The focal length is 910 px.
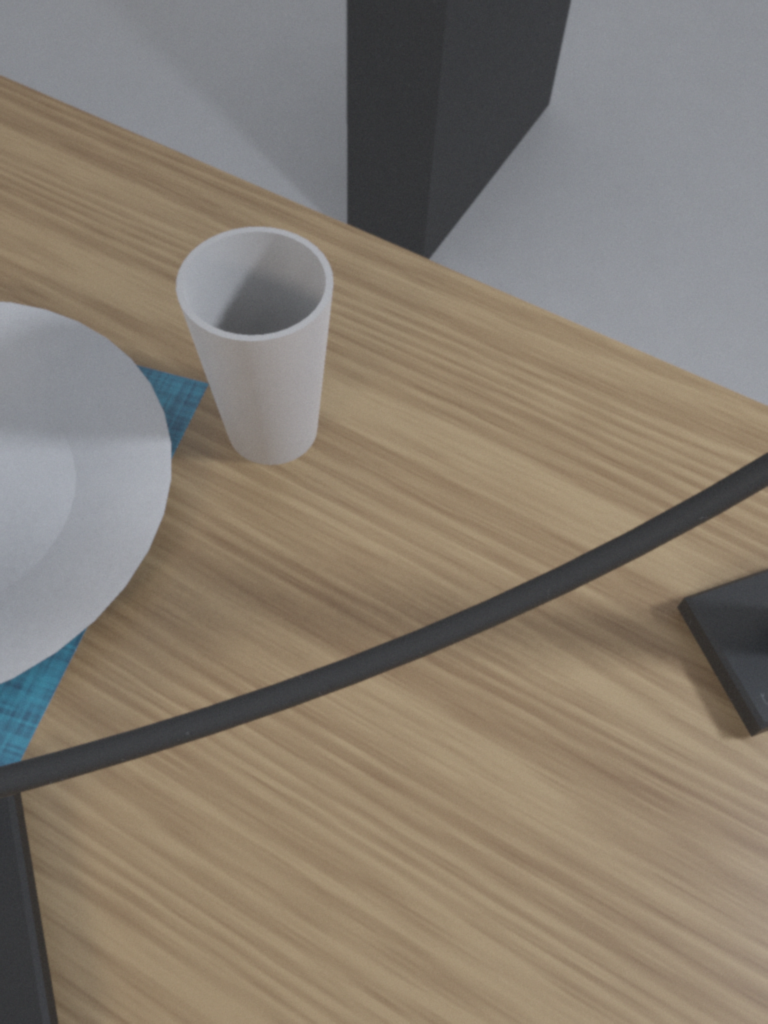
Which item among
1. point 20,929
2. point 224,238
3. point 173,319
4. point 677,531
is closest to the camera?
point 677,531

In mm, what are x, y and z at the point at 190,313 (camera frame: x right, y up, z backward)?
(-80, 82, -376)

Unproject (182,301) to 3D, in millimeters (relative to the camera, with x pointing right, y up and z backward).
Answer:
(-84, 87, -379)

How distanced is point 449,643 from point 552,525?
0.711 ft

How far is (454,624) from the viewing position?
0.809 feet

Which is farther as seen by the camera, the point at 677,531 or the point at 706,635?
the point at 706,635

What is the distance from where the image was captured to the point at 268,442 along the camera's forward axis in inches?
17.48

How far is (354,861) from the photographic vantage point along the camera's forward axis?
0.368 metres

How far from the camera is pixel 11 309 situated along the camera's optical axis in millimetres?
488

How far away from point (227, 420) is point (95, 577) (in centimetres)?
9.6

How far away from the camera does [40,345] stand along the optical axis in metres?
0.481

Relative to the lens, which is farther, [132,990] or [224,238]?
[224,238]

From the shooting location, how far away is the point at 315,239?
54.8cm

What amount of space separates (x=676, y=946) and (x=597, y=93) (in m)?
1.864

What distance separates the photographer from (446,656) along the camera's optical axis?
415 millimetres

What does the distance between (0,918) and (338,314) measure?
0.339 m

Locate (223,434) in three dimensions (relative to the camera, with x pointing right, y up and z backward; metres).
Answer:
(-0.083, 0.040, -0.473)

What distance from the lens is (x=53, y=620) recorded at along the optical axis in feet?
1.315

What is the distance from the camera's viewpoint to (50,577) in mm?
418

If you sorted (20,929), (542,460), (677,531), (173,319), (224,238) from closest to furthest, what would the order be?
(677,531) → (20,929) → (224,238) → (542,460) → (173,319)

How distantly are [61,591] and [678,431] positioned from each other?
320 mm

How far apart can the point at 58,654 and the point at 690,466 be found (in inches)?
12.71
